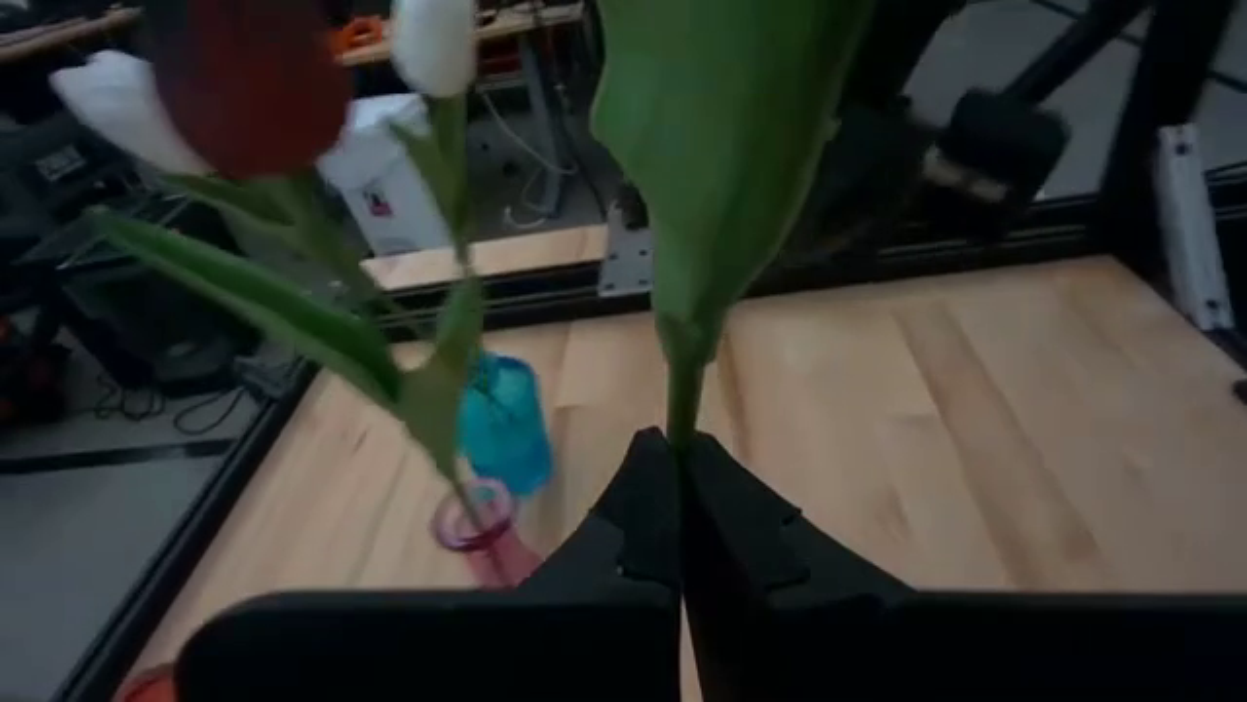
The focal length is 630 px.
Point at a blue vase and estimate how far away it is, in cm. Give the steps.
Position in the image: (503, 439)
Opposite edges: (486, 353), (515, 494)
Size in the image = √((515 - 486)² + (494 - 353)²) = 144 px
Real size ≈ 10.1 cm
Distance from the camera = focal length × real size / size in the image = 630 × 10.1 / 144 = 44.2 cm
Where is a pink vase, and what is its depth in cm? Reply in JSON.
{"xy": [503, 562], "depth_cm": 25.9}
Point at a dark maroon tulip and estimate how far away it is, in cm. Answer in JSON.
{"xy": [254, 84], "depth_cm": 11.0}
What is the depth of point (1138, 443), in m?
0.38
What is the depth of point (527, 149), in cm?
308.5
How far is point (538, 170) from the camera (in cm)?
304.5
